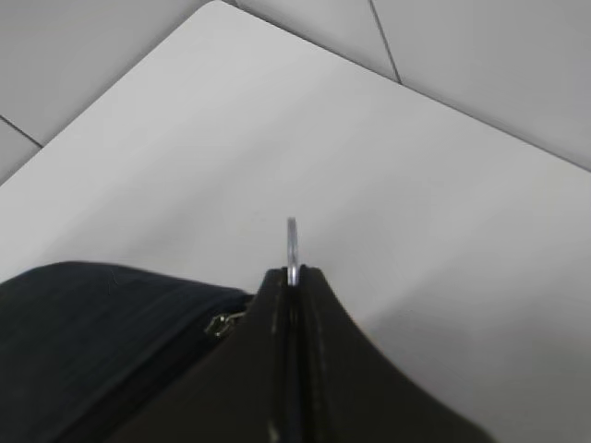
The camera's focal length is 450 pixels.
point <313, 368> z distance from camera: 75 mm
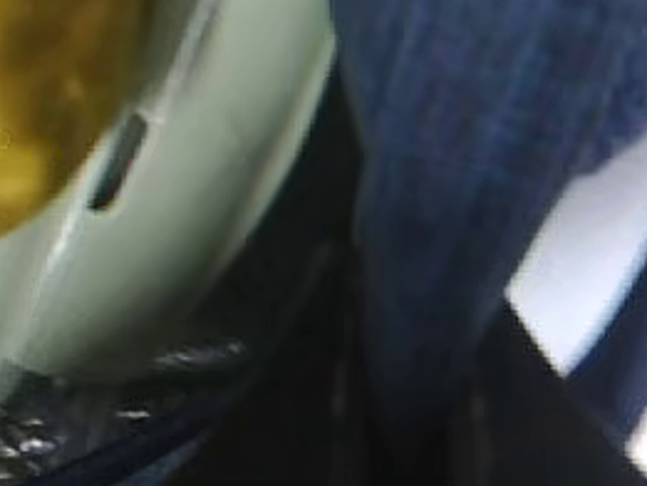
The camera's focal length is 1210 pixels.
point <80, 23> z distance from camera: 125 mm
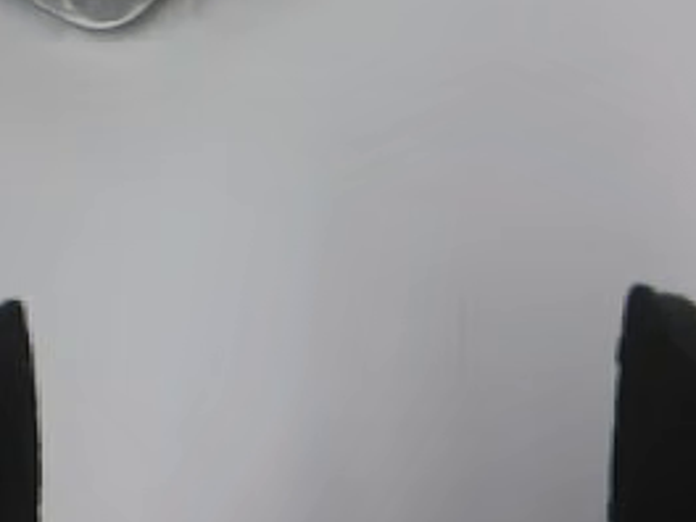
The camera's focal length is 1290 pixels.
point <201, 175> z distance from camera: 395 mm
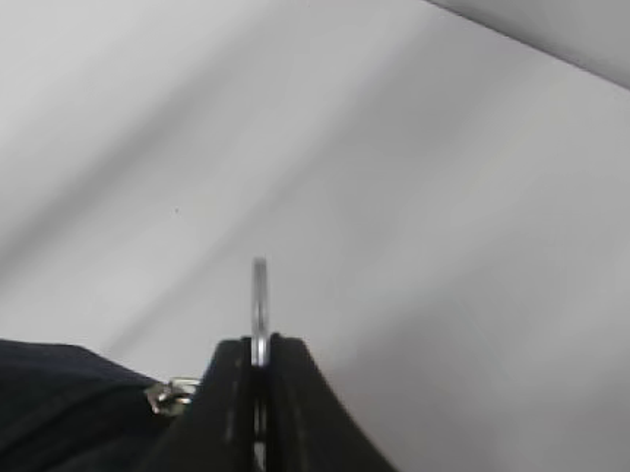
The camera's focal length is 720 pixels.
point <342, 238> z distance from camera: 324 mm
